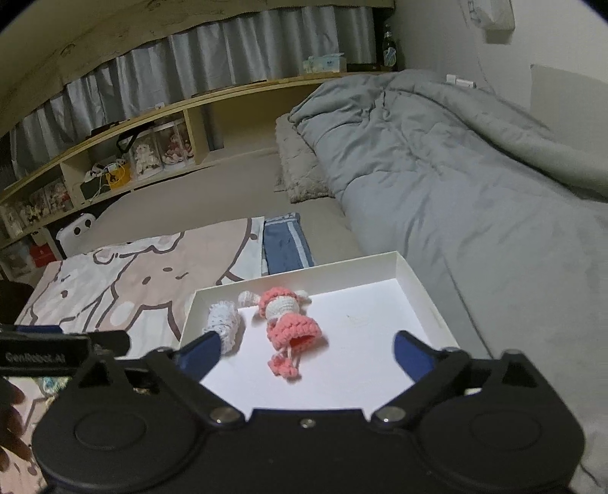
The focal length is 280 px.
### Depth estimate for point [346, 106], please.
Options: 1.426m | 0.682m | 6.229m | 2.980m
0.682m

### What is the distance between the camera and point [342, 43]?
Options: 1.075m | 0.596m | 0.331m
1.075m

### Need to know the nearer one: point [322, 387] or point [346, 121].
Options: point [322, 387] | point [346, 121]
point [322, 387]

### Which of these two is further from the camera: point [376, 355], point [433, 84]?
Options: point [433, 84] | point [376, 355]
point [433, 84]

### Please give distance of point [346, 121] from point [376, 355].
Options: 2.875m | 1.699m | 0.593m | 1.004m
0.593m

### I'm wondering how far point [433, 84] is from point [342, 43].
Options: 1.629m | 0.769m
0.769m

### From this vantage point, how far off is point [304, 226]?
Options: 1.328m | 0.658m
0.658m

